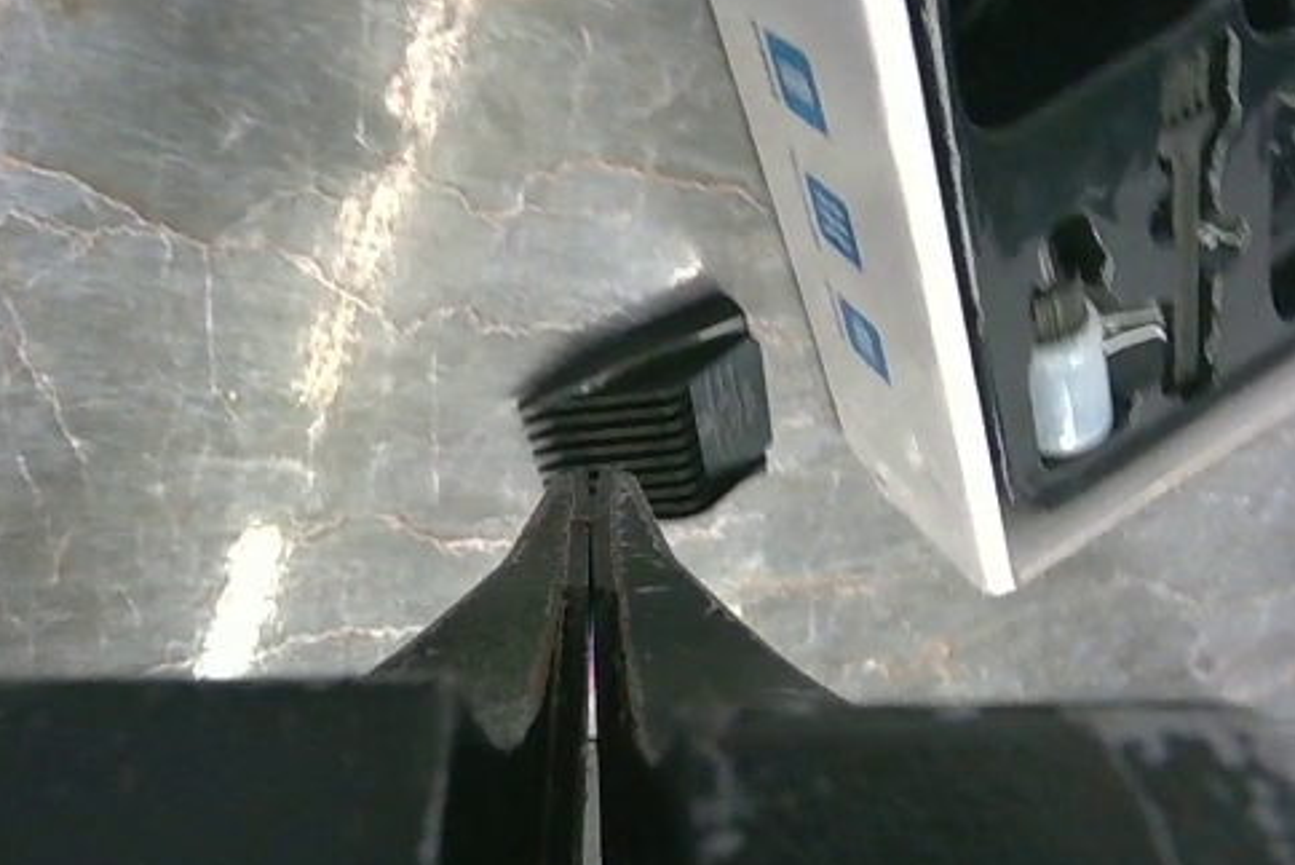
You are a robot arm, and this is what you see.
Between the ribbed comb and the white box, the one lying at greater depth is the ribbed comb.
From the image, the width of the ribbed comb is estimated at 0.055 m.
